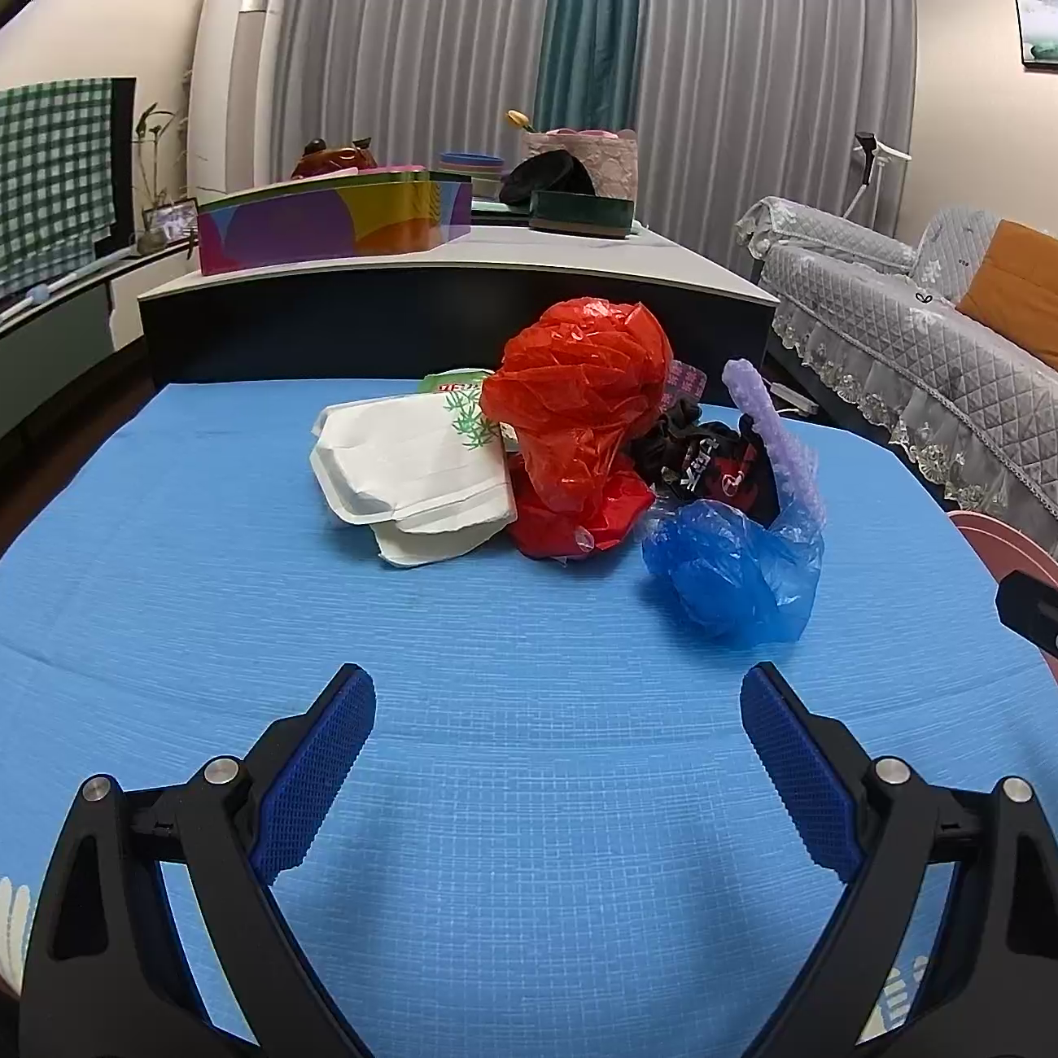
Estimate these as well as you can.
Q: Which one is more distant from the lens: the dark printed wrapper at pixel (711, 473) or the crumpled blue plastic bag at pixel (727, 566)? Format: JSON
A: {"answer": "dark printed wrapper"}
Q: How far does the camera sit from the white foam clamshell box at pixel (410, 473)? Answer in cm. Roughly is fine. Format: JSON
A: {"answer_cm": 22}
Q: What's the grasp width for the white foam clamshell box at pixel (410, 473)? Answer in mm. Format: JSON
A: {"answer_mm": 89}
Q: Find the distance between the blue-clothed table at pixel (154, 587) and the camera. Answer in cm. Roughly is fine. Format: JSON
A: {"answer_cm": 19}
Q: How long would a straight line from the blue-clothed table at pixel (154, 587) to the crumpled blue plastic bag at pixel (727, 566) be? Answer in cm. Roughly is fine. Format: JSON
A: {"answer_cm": 27}
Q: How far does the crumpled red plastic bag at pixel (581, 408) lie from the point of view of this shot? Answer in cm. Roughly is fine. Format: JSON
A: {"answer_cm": 20}
